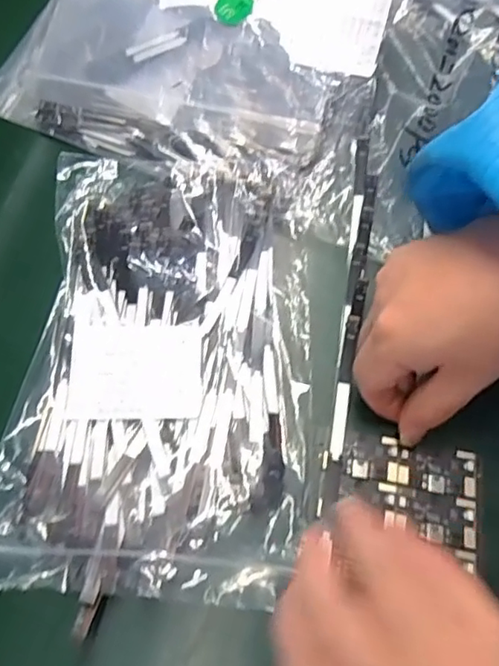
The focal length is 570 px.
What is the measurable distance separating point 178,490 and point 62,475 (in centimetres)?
5.9

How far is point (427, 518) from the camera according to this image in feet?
0.941

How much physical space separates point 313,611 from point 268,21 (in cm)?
31.7

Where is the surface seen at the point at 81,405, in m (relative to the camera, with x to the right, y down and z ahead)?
(-0.089, 0.036, 0.302)

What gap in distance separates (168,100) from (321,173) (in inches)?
4.36

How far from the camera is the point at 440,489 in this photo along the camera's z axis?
0.292 m

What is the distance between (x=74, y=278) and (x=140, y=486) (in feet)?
0.399

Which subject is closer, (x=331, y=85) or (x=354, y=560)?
(x=354, y=560)

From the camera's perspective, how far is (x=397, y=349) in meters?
0.257

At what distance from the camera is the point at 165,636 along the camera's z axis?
272 millimetres

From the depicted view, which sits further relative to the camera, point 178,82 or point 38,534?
point 178,82

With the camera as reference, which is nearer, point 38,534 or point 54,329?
point 38,534

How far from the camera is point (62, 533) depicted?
0.900 ft

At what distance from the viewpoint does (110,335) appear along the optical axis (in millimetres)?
316

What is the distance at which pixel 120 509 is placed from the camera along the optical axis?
0.910 ft

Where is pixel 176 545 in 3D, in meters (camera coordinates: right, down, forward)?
(-0.033, 0.091, 0.263)

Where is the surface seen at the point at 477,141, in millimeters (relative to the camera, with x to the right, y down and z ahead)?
(89, -77, 224)

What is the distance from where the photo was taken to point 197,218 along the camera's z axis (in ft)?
1.063

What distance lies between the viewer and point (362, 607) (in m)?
0.210

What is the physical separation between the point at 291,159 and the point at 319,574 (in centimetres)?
22.8

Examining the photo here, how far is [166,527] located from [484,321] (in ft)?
0.541

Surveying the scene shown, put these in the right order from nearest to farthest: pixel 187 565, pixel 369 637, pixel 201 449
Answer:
pixel 369 637 < pixel 187 565 < pixel 201 449

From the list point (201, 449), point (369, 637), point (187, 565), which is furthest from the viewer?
point (201, 449)
